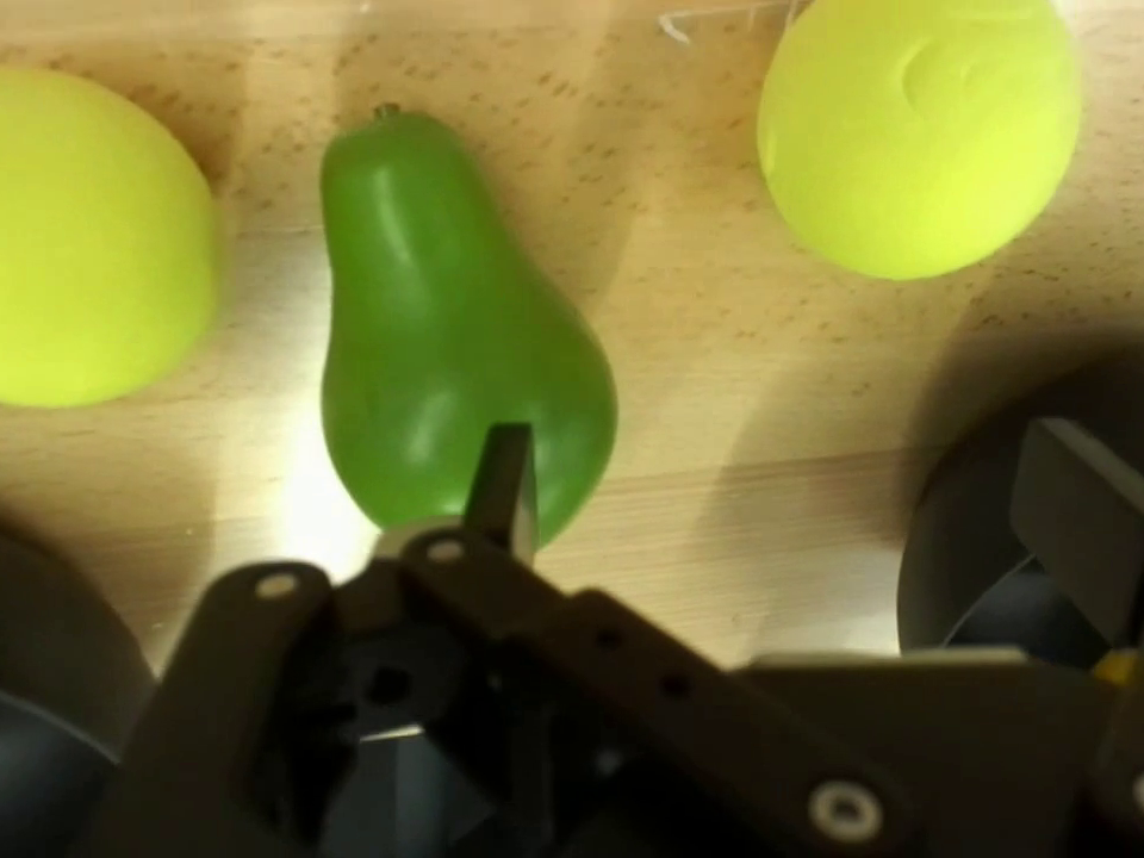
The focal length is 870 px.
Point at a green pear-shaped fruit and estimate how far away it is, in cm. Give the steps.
Location: (434, 323)
Edge pixels: (330, 328), (587, 327)
Size in pixels = √((587 - 330)² + (328 - 327)²) = 257 px
Actual size ≈ 5.0 cm
Distance from the camera = focal length × actual size / size in pixels = 870 × 5.0 / 257 = 16.9 cm
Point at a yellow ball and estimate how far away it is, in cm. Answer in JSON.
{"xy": [41, 238], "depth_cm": 14.6}
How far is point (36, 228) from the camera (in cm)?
14.5
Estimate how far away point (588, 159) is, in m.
0.194
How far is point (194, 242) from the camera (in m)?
0.165
